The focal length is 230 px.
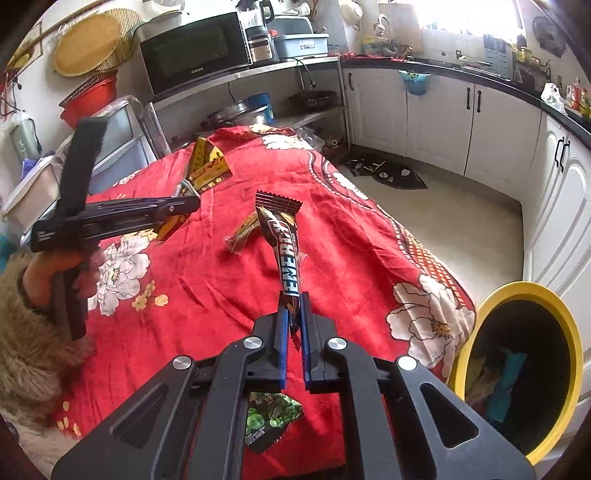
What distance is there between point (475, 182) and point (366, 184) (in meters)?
0.71

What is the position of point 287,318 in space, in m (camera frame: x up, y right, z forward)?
(-0.033, -0.003, 0.095)

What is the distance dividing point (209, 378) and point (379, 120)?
61.73 inches

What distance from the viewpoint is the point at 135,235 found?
0.33 metres

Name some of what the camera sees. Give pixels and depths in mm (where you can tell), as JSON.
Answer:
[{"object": "yellow bin", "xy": [569, 332]}, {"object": "energy bar wrapper", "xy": [284, 251], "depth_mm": 120}]

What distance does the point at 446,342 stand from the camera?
0.481 feet

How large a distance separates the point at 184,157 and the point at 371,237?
55.2 centimetres

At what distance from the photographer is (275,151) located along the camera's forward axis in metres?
0.44

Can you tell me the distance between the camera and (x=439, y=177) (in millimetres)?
1194

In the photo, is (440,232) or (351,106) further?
(351,106)

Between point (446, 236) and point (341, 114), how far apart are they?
1.05 metres

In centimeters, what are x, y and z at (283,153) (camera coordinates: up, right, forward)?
(17.6, -2.0, 42.2)

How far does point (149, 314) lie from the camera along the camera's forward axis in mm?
217

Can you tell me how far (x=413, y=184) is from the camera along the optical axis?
3.990 ft

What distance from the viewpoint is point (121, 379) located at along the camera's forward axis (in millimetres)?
156

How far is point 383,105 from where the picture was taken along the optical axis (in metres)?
1.15

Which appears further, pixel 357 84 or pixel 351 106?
pixel 351 106

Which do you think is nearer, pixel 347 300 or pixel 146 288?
pixel 347 300
